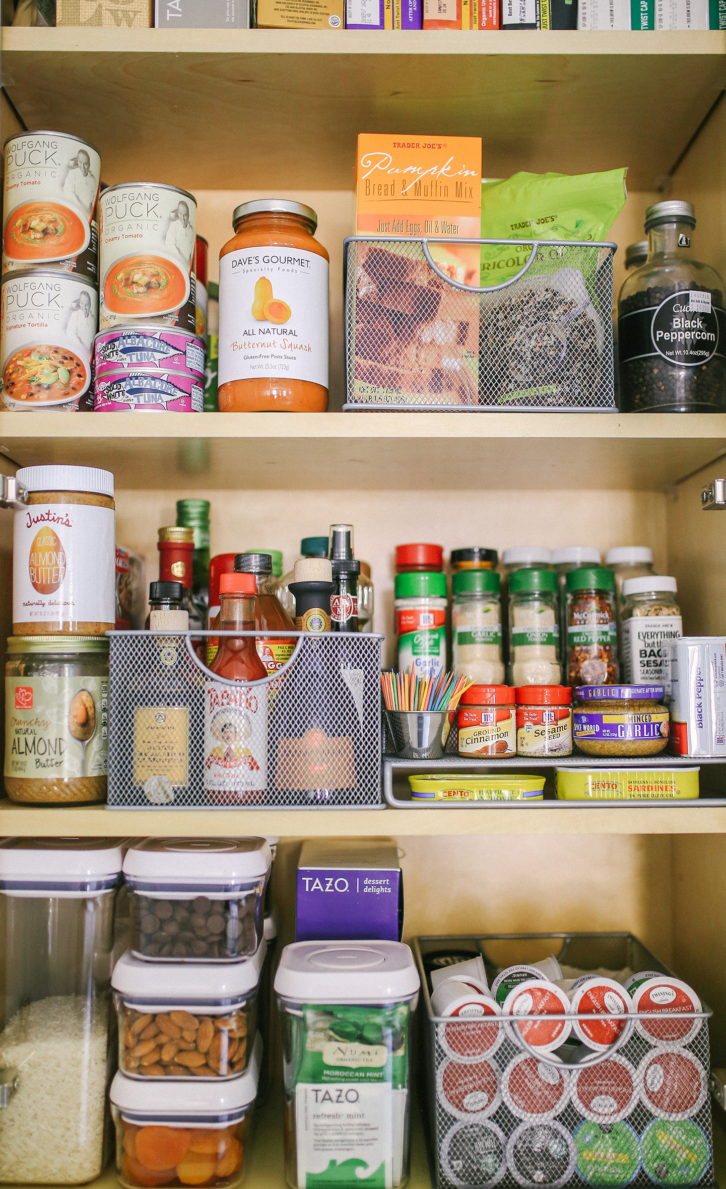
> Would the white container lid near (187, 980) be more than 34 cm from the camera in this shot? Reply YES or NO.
YES
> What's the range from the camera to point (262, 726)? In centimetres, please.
70.2 cm
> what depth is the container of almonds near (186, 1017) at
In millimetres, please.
689 mm
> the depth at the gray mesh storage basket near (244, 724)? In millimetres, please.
696 mm
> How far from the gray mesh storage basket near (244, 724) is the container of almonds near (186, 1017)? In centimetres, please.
22.0 cm
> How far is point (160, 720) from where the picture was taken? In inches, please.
27.7 in
